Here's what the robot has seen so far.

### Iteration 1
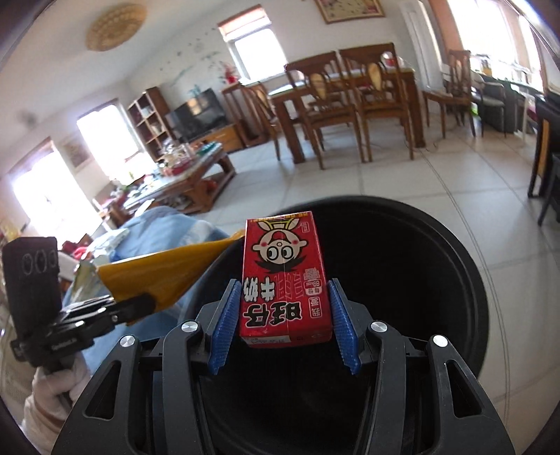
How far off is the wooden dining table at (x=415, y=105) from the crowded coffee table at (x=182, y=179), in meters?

2.25 m.

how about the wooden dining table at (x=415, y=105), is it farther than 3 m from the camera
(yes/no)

No.


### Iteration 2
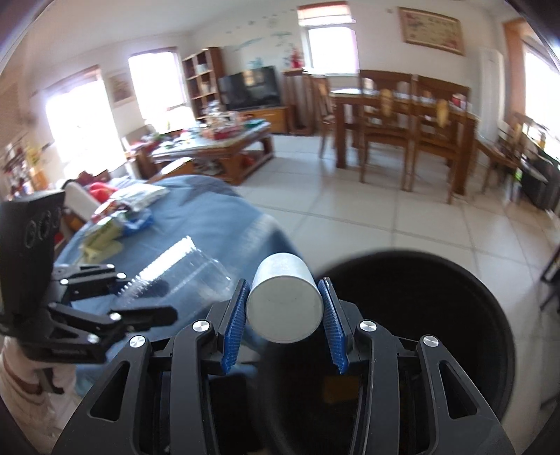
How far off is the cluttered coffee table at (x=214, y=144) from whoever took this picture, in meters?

1.83 m.

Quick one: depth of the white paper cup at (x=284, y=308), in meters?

0.11 m.

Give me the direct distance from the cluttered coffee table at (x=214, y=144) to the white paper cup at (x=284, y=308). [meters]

2.04 m.


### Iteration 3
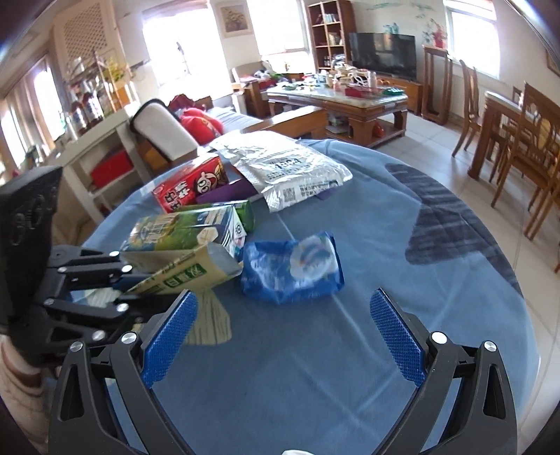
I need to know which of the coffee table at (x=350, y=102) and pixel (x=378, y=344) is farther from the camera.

The coffee table at (x=350, y=102).

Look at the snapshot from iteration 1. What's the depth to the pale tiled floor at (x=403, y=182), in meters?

1.35 m.

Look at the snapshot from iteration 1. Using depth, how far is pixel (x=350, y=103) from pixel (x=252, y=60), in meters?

2.31 m.

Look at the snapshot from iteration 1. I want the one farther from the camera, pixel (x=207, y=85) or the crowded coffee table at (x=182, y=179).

Pixel (x=207, y=85).

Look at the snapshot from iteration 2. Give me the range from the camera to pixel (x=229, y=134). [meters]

1.91 m.

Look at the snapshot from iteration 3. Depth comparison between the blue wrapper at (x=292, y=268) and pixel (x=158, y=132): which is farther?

Pixel (x=158, y=132).

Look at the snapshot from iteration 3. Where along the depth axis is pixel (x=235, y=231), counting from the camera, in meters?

0.17 m.

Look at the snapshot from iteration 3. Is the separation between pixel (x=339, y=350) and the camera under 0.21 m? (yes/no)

Yes.

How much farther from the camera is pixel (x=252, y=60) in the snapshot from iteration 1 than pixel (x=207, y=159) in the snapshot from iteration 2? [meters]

0.66 m.

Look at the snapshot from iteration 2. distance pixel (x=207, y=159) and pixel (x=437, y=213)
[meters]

2.08 m.

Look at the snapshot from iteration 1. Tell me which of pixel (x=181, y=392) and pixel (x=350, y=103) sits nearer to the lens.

Pixel (x=181, y=392).

